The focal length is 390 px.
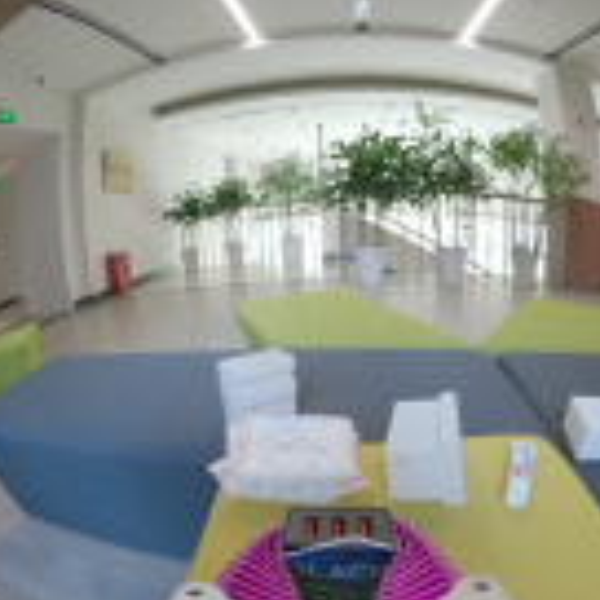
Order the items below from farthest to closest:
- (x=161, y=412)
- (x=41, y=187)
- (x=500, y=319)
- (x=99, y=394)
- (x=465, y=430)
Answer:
1. (x=41, y=187)
2. (x=500, y=319)
3. (x=99, y=394)
4. (x=161, y=412)
5. (x=465, y=430)

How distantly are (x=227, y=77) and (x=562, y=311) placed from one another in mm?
5677

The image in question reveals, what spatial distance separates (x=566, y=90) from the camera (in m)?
3.486

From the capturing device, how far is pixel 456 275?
154.21 inches

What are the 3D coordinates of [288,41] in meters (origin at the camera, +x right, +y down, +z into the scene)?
(-0.208, -3.352, 4.077)

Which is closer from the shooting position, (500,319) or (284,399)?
(284,399)

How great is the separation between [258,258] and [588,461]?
607.9 cm

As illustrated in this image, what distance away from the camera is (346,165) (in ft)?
13.326

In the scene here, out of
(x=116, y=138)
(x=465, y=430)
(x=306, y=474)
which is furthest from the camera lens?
(x=116, y=138)

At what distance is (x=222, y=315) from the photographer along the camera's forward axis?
330.7 cm

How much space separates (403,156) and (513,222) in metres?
1.809

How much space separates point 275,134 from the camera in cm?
750.4

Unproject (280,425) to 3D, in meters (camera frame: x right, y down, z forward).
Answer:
(-0.024, 0.142, 0.423)

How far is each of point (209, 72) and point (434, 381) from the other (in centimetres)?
571.9

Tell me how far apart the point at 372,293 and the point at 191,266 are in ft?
11.895

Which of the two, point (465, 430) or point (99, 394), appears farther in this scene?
point (99, 394)

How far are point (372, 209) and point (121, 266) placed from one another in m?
3.383

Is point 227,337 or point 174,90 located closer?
point 227,337

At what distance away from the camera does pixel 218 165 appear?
842.3 cm

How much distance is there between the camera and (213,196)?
6.049 m

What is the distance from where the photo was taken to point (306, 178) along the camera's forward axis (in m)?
5.930

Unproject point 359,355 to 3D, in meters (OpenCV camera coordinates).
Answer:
(0.138, 0.126, 0.882)

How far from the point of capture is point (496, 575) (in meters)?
0.224
